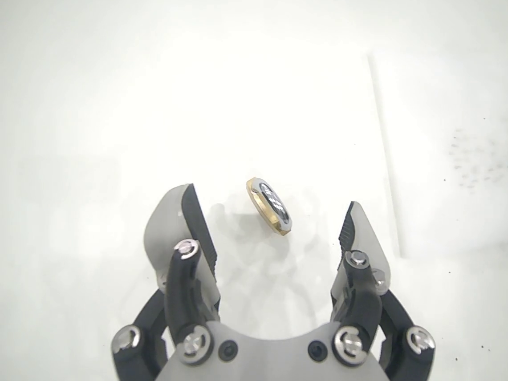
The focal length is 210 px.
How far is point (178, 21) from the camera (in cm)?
17.7
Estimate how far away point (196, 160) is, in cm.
17.2
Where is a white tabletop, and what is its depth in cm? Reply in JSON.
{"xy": [132, 80], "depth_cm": 16.9}
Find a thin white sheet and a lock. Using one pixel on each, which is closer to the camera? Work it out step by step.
Thin white sheet: pixel (446, 101), depth ≈ 20.4 cm
Lock: pixel (269, 212), depth ≈ 14.5 cm
Comparison: 14.5 < 20.4
Closer: lock
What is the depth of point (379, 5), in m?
0.205
